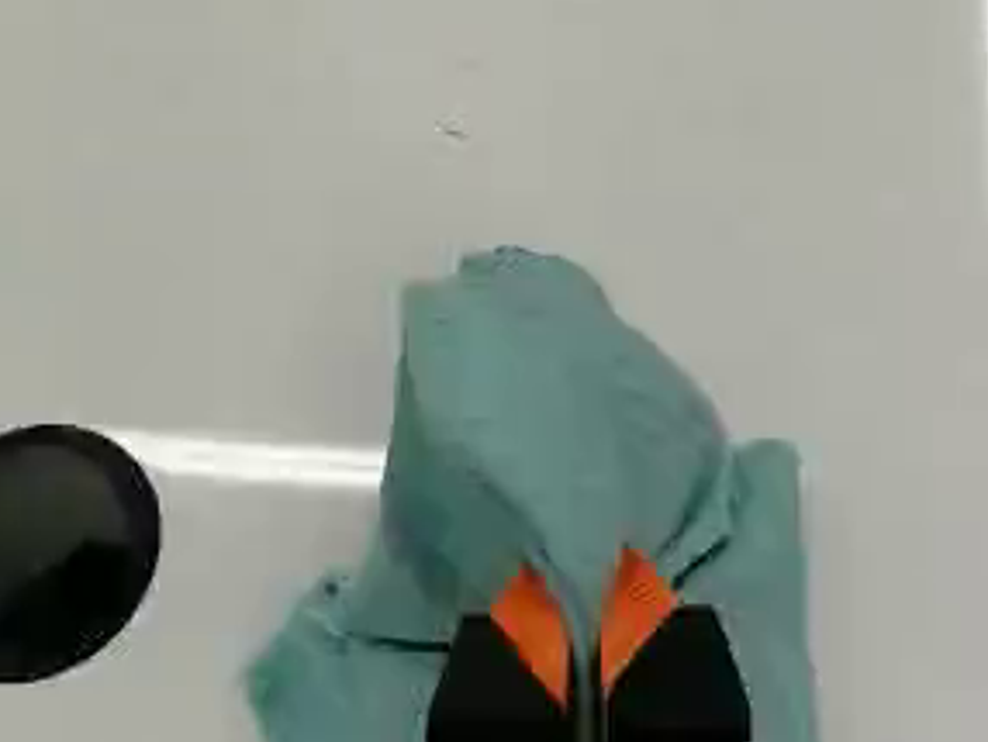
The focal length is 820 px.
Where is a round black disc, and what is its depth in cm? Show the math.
Pixel: (32, 553)
Edge pixels: (31, 426), (31, 681)
Apparent size = 681 - 426 = 255 px
Actual size ~ 8.8 cm
Depth = focal length * actual size / apparent size = 820 * 8.8 / 255 = 28.3 cm
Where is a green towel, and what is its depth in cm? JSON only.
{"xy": [554, 408], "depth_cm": 18.5}
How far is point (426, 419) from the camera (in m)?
0.184
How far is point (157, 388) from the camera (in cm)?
29.6
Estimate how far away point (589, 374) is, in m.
0.190
